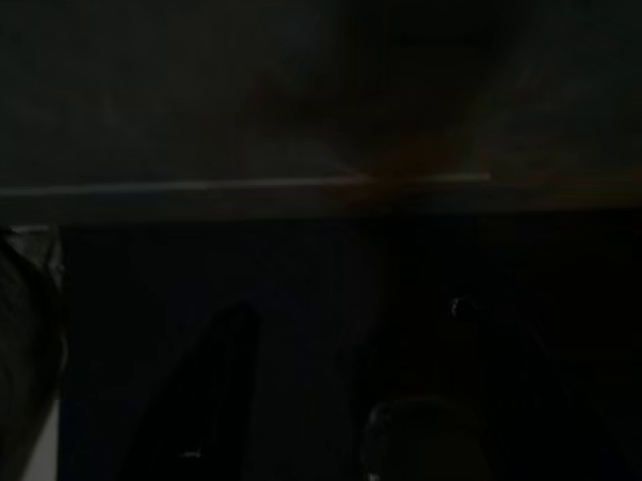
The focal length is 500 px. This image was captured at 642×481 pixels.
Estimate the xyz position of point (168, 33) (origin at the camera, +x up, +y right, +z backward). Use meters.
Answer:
(0.057, -0.041, -0.132)

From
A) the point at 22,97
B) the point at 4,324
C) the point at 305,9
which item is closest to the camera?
the point at 305,9

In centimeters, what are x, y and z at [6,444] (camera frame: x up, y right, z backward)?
(-23.6, -36.5, -58.2)

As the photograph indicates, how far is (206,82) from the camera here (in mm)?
166

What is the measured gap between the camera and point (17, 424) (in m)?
0.592

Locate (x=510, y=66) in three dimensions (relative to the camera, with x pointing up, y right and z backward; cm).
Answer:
(5.8, 6.3, -15.8)

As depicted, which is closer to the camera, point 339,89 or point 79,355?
point 339,89

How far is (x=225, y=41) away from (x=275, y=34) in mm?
15

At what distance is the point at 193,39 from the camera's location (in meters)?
0.136

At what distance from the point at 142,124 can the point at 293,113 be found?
2.53 inches

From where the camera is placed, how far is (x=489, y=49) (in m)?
0.144

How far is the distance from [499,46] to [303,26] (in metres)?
0.059

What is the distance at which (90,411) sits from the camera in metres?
0.672

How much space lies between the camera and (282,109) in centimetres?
19.5

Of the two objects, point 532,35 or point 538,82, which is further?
point 538,82

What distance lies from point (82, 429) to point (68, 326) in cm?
13.9

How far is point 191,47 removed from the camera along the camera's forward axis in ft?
0.463

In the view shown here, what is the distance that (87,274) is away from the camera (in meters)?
0.678

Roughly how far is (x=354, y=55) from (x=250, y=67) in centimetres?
3.4

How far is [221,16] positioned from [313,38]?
2.7 centimetres

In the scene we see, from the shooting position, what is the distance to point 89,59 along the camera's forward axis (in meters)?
0.145

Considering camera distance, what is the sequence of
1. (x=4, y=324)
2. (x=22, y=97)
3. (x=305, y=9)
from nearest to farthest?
(x=305, y=9), (x=22, y=97), (x=4, y=324)

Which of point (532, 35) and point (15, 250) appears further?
point (15, 250)
